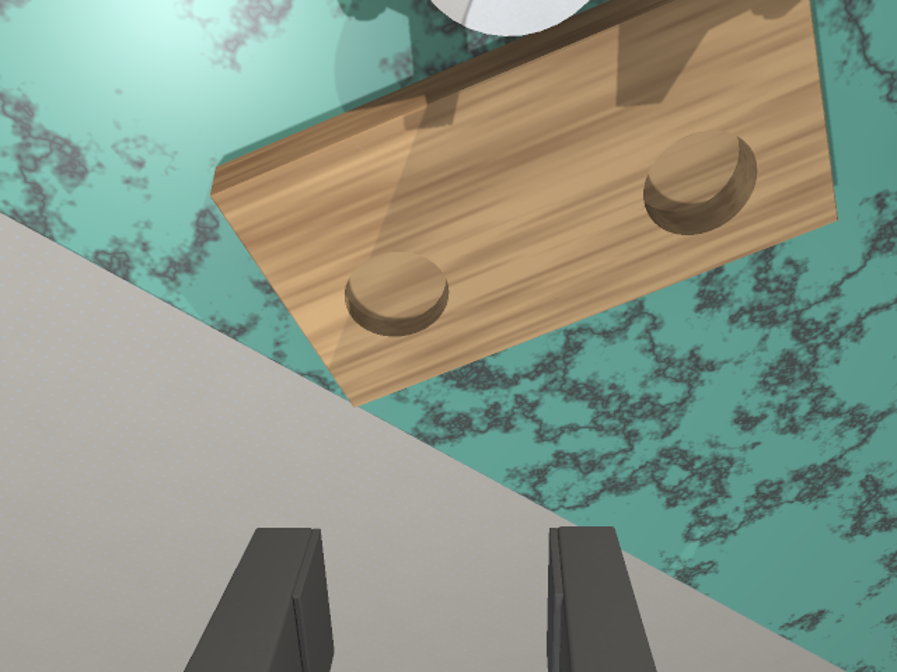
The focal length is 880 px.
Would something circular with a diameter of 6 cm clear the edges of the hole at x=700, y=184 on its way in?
no
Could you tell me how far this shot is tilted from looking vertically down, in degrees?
39
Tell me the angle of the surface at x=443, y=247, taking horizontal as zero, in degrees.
0
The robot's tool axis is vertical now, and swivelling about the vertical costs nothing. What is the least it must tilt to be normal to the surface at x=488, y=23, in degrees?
0
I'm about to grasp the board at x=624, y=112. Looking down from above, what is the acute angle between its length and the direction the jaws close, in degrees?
20
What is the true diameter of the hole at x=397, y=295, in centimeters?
3
